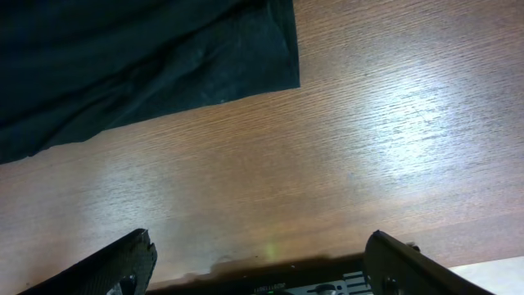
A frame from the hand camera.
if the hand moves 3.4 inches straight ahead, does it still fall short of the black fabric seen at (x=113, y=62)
Yes.
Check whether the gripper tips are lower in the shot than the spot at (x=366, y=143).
Yes.
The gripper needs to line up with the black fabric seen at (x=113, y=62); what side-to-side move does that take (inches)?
4.8 inches to the left.
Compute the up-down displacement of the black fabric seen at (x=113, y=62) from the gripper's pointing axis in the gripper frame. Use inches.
1.7 inches up.
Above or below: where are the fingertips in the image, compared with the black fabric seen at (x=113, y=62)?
Below.
